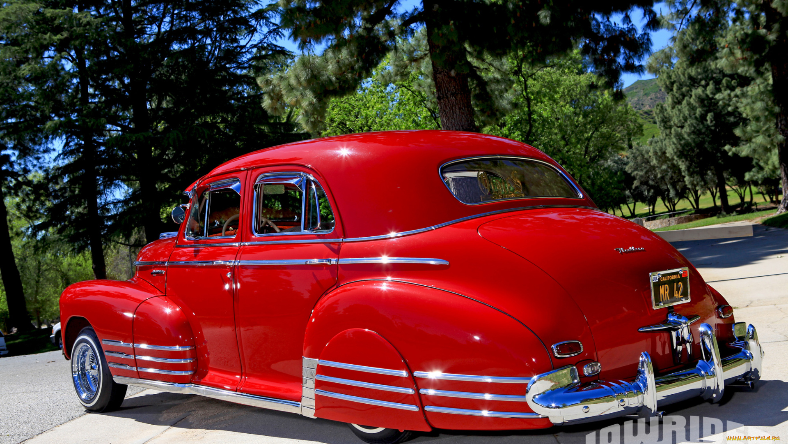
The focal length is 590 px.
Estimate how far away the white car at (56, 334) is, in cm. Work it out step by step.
Opposite edges: (57, 322), (57, 347)
Physical size ≈ 37.0 cm
Size in pixels = 347 - 322 = 25 px
Depth = focal length · physical size / size in pixels = 590 · 37.0 / 25 = 873.2 cm
